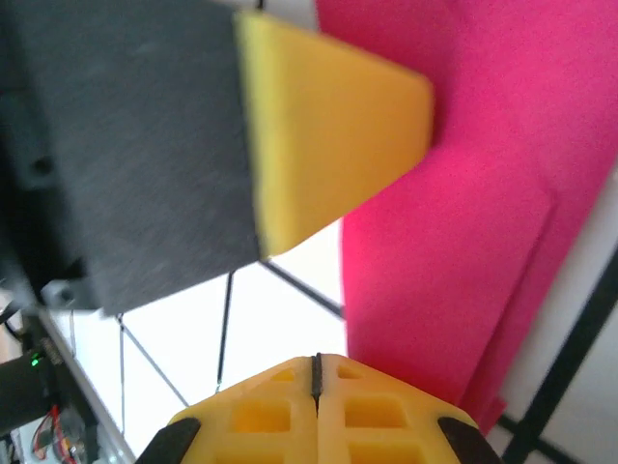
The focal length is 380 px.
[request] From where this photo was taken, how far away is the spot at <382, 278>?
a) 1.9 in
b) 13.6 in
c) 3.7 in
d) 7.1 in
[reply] c) 3.7 in
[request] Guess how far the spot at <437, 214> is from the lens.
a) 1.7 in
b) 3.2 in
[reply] b) 3.2 in
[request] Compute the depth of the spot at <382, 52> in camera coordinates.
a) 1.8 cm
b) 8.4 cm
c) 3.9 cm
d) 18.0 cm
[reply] b) 8.4 cm
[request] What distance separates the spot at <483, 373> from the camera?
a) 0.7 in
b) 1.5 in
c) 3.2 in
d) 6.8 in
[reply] c) 3.2 in
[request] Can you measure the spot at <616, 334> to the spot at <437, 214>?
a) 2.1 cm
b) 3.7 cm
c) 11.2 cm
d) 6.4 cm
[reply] b) 3.7 cm
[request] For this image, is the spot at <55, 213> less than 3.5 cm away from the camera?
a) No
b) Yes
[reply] a) No
